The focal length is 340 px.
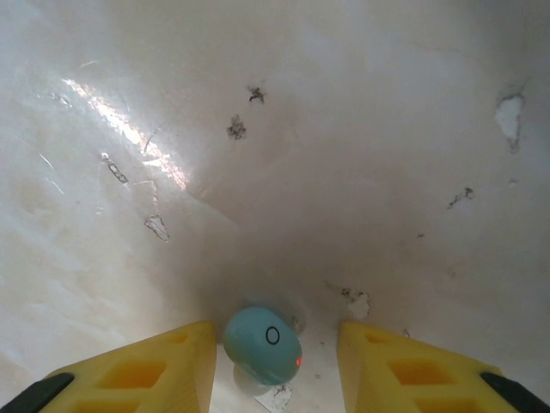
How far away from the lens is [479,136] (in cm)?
6.9

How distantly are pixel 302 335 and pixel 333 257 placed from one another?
2.6 centimetres

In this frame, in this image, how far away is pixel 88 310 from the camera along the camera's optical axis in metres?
0.095

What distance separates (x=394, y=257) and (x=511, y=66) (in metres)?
0.046

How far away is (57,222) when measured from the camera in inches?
3.34

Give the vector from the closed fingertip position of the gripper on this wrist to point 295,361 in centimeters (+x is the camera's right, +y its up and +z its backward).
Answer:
(0.4, -0.3, 0.9)

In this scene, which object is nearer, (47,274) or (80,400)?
(80,400)

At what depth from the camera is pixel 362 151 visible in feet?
0.237

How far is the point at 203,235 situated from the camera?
83mm

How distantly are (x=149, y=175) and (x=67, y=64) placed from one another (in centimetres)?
2.8

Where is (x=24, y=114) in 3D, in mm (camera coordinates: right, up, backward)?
(-56, 21, -75)

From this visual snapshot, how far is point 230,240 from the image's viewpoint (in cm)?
8.3

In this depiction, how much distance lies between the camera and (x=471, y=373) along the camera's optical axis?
0.206 ft

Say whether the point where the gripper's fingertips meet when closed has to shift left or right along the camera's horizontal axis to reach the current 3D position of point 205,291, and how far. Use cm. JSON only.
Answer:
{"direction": "left", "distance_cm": 1.9}

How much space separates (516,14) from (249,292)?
0.266 ft

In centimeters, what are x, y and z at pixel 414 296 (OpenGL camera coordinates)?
(3.5, -2.2, -8.6)

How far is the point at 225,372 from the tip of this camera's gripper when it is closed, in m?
0.022

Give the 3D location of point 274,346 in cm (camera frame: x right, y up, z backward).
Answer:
(0.0, -3.3, -8.3)

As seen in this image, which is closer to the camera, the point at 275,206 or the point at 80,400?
the point at 80,400

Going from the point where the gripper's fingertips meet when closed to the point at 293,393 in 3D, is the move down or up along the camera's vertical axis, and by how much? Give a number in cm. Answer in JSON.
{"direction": "down", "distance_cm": 2.1}

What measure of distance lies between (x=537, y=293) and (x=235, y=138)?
0.082m

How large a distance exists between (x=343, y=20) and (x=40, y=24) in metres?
0.060

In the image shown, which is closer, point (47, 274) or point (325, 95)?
point (325, 95)

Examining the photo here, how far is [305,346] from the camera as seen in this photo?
95 millimetres

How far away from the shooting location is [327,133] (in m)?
0.071
